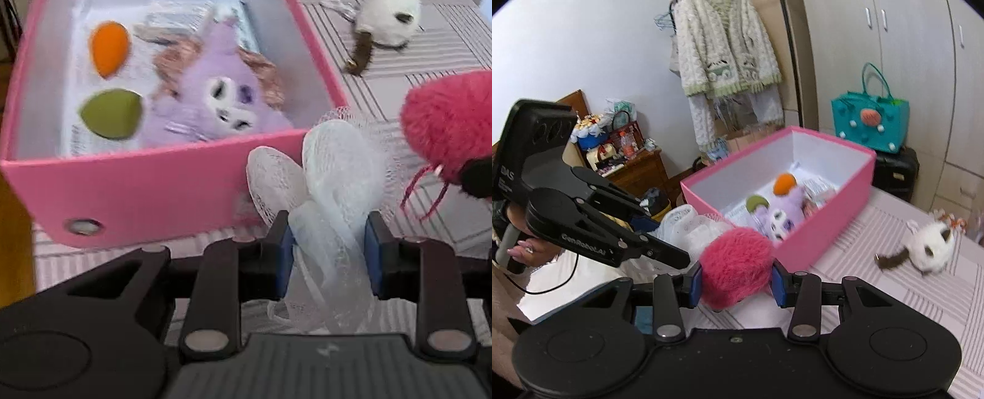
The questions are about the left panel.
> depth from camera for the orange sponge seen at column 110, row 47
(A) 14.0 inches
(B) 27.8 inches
A
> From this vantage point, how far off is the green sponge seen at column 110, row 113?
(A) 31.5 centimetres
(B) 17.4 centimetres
A
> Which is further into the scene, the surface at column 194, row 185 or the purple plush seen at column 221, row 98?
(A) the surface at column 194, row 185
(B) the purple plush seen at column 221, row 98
B
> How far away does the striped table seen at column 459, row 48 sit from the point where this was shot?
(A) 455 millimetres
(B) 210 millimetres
A
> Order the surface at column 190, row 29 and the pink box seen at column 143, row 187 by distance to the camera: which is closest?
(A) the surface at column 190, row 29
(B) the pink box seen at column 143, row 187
B
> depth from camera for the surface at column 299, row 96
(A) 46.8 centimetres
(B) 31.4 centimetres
B
